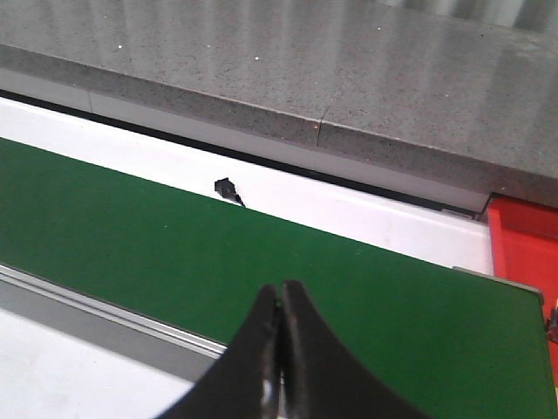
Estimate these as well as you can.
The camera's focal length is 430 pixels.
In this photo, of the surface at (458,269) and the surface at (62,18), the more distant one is the surface at (62,18).
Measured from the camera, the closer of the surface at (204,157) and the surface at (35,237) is the surface at (35,237).
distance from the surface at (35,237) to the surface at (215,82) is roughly 31.5 centimetres
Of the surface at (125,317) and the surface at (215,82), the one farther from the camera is the surface at (215,82).
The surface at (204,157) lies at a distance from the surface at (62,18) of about 37.6 centimetres.
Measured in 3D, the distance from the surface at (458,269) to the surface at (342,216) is 17.8 centimetres.
